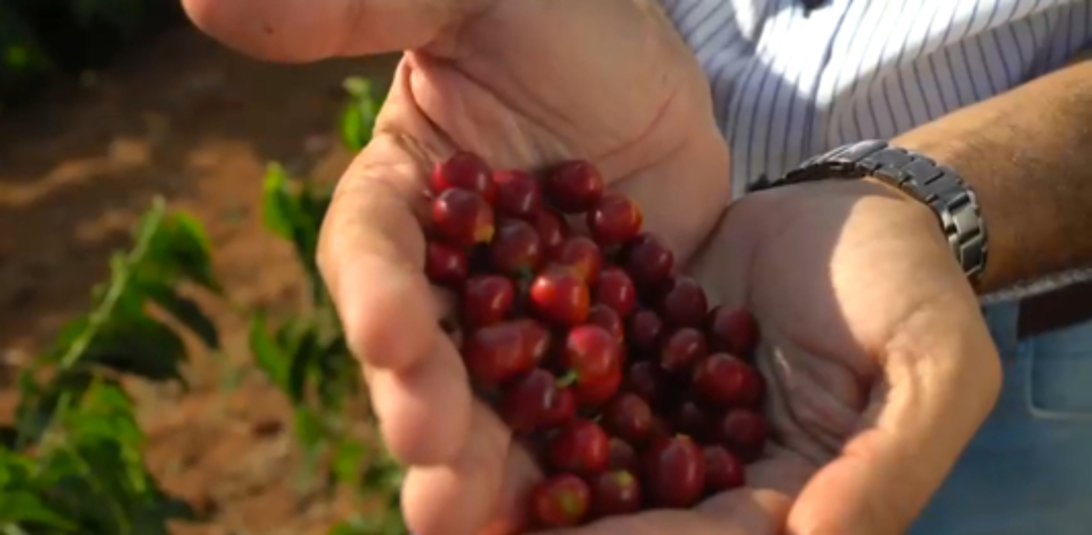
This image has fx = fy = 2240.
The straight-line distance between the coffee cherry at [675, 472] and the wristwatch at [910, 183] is 9.6 cm.
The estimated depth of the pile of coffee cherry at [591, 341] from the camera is 51.7 cm.
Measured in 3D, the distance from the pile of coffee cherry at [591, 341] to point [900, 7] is 11.7 cm.
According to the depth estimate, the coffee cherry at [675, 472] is 49.8 cm from the camera.
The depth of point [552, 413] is 50.0 cm.
